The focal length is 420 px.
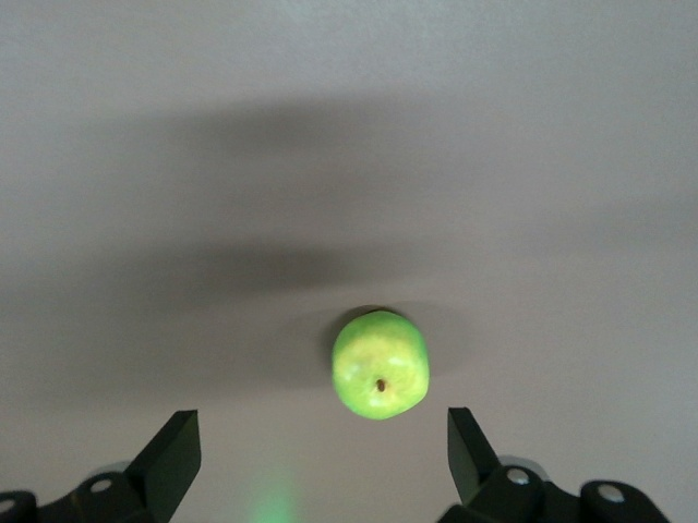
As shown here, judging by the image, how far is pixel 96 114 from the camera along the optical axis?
0.289 m

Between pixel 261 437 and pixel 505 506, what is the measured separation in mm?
380

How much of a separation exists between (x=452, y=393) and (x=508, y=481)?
0.321 meters

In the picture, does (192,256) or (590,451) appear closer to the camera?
(192,256)

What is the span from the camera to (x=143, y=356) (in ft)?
1.249

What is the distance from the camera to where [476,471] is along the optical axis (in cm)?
11.4

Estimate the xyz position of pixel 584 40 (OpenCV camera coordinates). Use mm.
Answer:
(153, -146, 275)

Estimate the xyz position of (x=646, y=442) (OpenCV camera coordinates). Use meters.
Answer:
(0.314, 0.192, 0.446)

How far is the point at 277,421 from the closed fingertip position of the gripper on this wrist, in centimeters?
28.1

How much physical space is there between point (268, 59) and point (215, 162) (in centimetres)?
8.1

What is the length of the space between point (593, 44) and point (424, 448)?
388 millimetres

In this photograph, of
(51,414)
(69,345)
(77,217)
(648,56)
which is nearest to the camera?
(648,56)

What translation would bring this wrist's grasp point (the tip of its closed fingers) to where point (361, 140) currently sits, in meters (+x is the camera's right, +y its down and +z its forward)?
(0.018, -0.148, 0.136)

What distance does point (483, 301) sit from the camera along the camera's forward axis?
0.363 metres

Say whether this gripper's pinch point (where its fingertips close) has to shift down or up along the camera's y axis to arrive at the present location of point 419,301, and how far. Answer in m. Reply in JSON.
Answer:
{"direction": "up", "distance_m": 0.027}

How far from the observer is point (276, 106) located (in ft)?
0.948

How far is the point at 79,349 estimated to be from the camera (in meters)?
0.375

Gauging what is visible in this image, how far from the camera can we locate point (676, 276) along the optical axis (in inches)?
13.99

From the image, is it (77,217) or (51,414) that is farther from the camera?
(51,414)

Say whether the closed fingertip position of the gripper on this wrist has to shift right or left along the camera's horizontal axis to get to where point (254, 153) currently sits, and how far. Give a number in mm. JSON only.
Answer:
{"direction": "left", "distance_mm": 59}

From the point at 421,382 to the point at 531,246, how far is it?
0.141 meters

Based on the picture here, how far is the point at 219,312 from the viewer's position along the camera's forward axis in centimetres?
36.1

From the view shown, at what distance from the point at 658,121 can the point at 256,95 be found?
0.284m

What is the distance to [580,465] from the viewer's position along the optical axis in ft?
1.509

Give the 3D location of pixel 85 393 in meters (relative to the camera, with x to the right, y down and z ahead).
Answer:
(-0.253, 0.125, 0.398)

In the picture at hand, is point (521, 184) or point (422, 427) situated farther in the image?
point (422, 427)

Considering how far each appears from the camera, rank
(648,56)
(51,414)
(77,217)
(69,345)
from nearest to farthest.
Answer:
(648,56) < (77,217) < (69,345) < (51,414)
